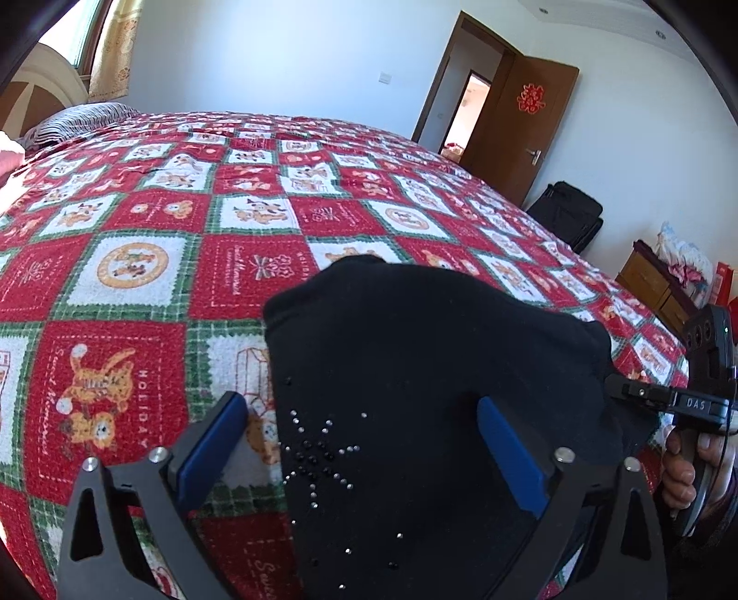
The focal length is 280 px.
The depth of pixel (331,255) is 218 mm.
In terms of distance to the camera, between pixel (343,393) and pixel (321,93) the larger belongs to pixel (321,93).
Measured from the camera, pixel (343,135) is 792 mm away.
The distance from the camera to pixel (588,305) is 320 mm.
